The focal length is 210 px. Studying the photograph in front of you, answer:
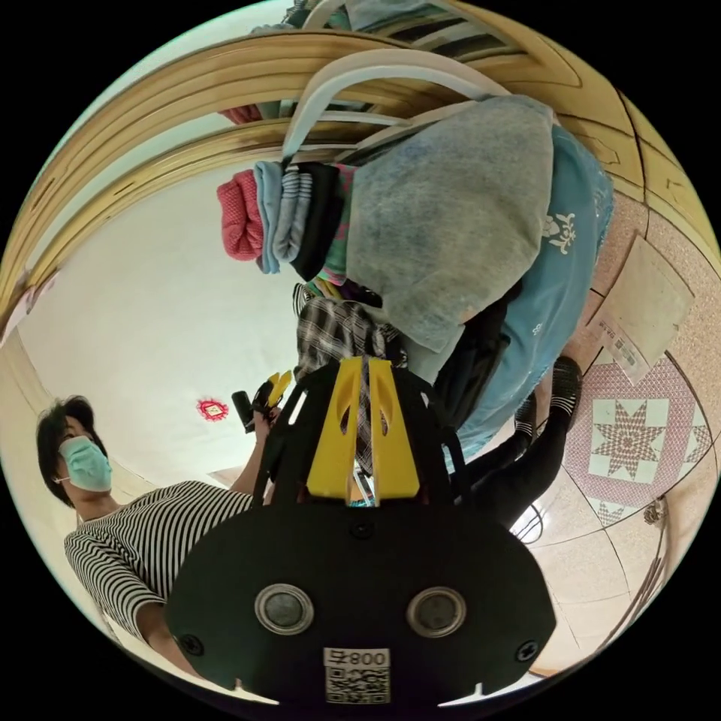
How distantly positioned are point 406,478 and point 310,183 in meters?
0.419

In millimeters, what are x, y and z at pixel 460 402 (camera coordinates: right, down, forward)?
(127, 47, 256)

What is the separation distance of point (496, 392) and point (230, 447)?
1.763 meters

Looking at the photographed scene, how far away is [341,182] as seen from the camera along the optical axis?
0.909 feet

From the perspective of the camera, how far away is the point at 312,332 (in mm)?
336

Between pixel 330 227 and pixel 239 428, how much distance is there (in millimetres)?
1385

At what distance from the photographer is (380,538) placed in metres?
0.042

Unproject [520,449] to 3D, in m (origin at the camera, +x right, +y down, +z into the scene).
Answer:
(0.478, 0.254, 0.504)

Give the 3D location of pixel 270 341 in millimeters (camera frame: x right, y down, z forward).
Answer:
(-428, -113, 922)

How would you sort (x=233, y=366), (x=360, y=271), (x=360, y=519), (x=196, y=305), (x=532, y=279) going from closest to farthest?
1. (x=360, y=519)
2. (x=532, y=279)
3. (x=360, y=271)
4. (x=196, y=305)
5. (x=233, y=366)

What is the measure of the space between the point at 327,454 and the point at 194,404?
4.268ft

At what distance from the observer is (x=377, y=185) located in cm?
19.3

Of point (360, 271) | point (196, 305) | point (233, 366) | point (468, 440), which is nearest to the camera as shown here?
point (360, 271)

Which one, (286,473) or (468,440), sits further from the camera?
(468,440)

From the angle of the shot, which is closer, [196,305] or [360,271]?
[360,271]

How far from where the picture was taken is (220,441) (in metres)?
1.284

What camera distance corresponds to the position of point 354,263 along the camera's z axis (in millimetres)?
286

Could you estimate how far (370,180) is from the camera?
197mm

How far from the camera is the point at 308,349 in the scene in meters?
0.355

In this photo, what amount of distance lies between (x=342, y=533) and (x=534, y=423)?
760 millimetres

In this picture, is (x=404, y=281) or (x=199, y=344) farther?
(x=199, y=344)

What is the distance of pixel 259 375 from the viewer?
1.031 meters

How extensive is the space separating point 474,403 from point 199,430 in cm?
154.0
